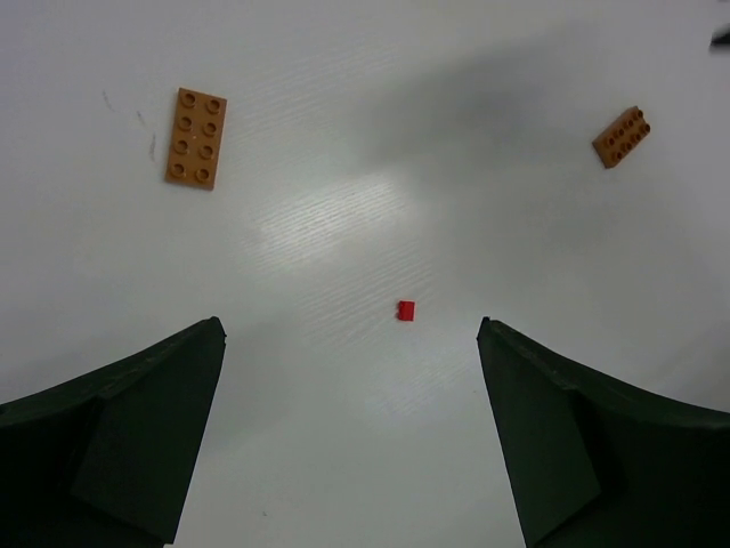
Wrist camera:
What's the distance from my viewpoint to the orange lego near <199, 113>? 30.3 cm
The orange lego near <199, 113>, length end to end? 6.3 cm
